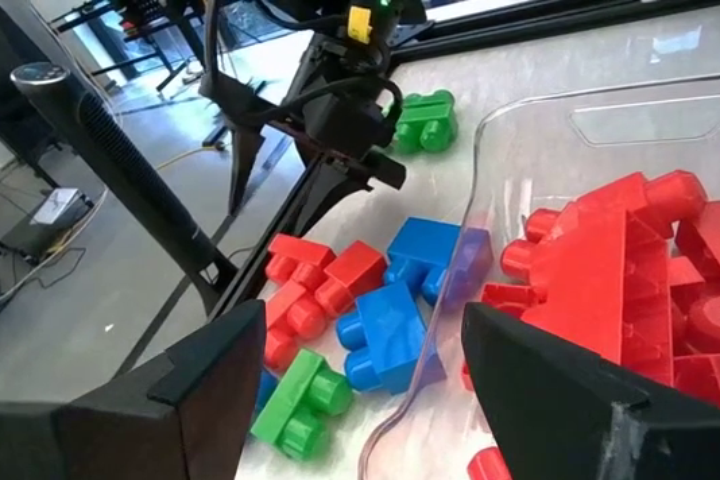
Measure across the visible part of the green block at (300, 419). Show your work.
Actual span ≈ 5.6 cm
Opposite edges: (281, 451), (331, 371)
Span in pixels = √((331 − 281)² + (451 − 371)²) = 94 px
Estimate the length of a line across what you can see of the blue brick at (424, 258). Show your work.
Actual span ≈ 4.8 cm
Opposite edges: (388, 247), (448, 266)
Span in pixels = √((448 − 388)² + (266 − 247)²) = 63 px
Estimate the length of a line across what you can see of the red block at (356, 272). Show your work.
Actual span ≈ 6.0 cm
Opposite edges: (319, 304), (380, 253)
Span in pixels = √((380 − 319)² + (304 − 253)²) = 80 px
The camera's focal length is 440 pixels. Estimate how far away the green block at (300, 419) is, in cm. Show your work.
Distance from the camera = focal length × actual span ÷ span in pixels = 440 × 5.6 ÷ 94 = 26.2 cm
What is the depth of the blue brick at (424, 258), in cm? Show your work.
Distance from the camera = focal length × actual span ÷ span in pixels = 440 × 4.8 ÷ 63 = 33.5 cm
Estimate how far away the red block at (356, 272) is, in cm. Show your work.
Distance from the camera = focal length × actual span ÷ span in pixels = 440 × 6.0 ÷ 80 = 33.0 cm
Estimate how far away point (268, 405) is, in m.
0.27
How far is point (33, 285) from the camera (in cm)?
258.1
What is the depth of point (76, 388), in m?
1.77
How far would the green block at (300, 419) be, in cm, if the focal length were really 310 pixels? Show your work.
Distance from the camera = focal length × actual span ÷ span in pixels = 310 × 5.6 ÷ 94 = 18.5 cm
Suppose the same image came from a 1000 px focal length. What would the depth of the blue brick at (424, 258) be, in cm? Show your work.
Distance from the camera = focal length × actual span ÷ span in pixels = 1000 × 4.8 ÷ 63 = 76.2 cm
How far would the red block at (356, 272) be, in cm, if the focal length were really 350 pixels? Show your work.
Distance from the camera = focal length × actual span ÷ span in pixels = 350 × 6.0 ÷ 80 = 26.2 cm
